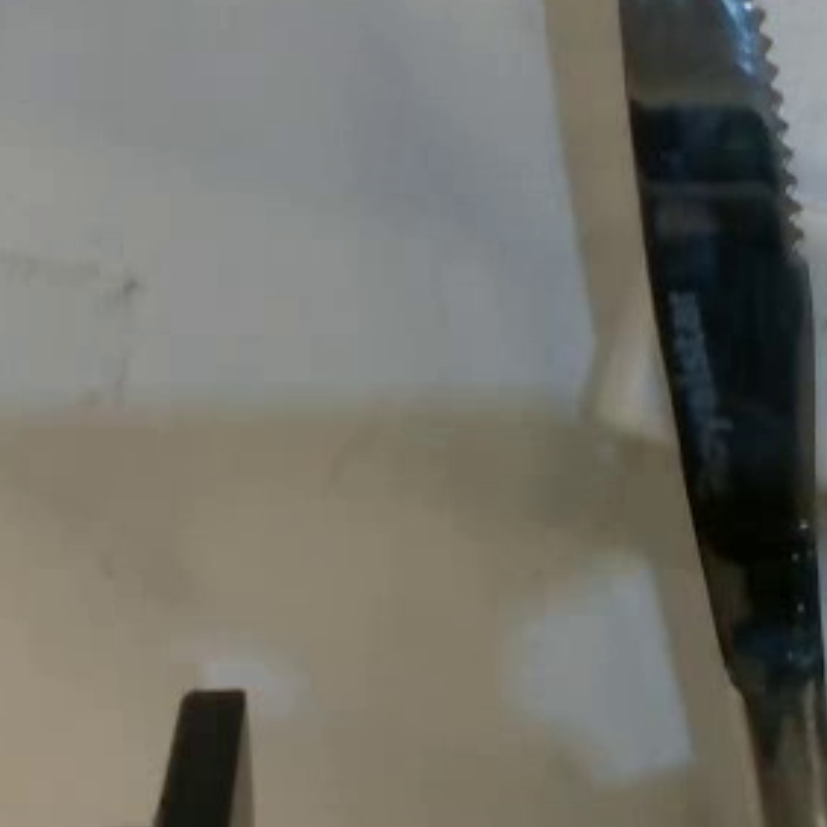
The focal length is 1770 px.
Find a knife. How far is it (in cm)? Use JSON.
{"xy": [731, 294], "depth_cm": 20.0}
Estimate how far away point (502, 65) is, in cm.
22.1
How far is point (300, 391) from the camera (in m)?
0.227
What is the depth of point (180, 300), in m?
0.229
